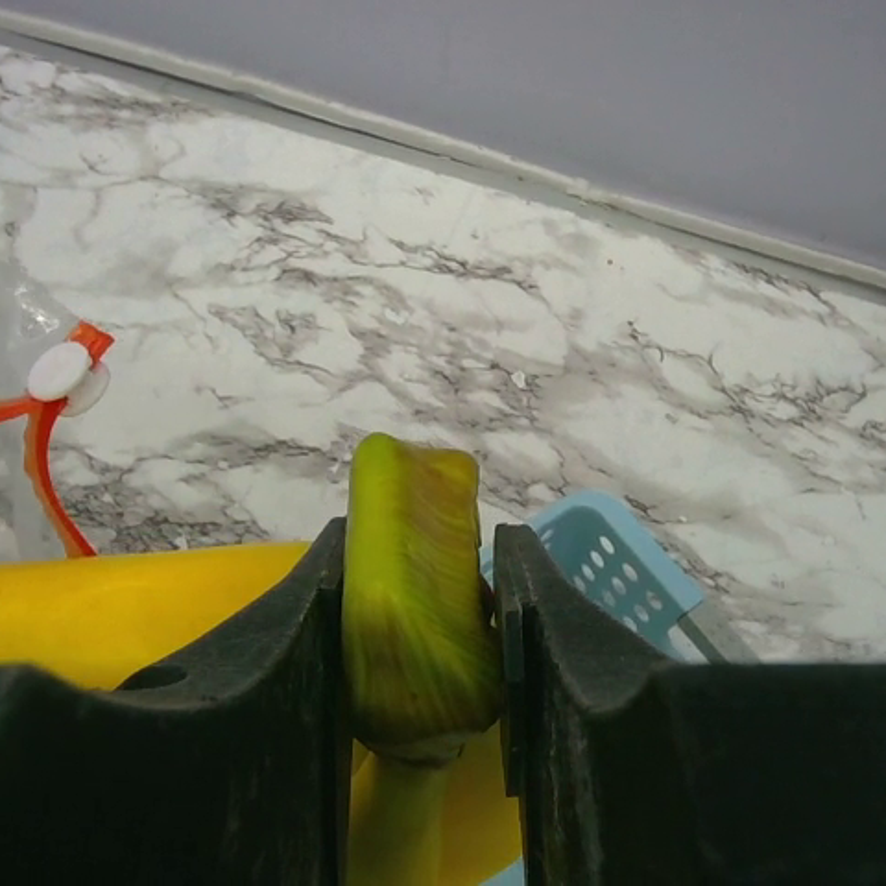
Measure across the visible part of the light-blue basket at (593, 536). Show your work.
Real size ≈ 6.9 cm
Edge pixels: (560, 500), (674, 629)
Size in the image = √((674 - 560)² + (629 - 500)²) = 172 px
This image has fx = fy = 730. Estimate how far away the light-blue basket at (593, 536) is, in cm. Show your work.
Distance = focal length · real size / size in the image = 730 · 6.9 / 172 = 29.3 cm
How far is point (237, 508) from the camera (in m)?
0.38
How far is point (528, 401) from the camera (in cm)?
41.9
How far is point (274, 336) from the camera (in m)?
0.43
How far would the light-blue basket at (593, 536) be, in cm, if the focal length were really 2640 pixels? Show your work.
Distance = focal length · real size / size in the image = 2640 · 6.9 / 172 = 105.9 cm
